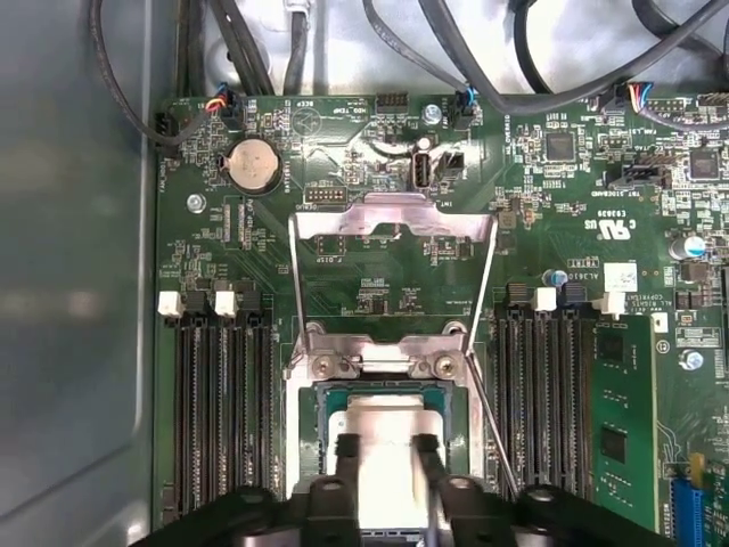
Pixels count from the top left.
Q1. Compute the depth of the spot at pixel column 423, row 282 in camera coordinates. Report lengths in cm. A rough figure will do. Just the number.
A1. 18

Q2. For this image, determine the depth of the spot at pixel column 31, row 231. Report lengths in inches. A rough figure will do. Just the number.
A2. 5

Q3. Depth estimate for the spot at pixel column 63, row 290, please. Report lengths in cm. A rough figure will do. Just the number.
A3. 13

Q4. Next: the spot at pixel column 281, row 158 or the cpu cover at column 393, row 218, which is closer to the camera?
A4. cpu cover at column 393, row 218

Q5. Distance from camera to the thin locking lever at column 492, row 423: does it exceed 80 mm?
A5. yes

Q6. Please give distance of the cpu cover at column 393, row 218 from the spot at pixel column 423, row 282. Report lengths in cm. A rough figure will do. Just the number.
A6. 5

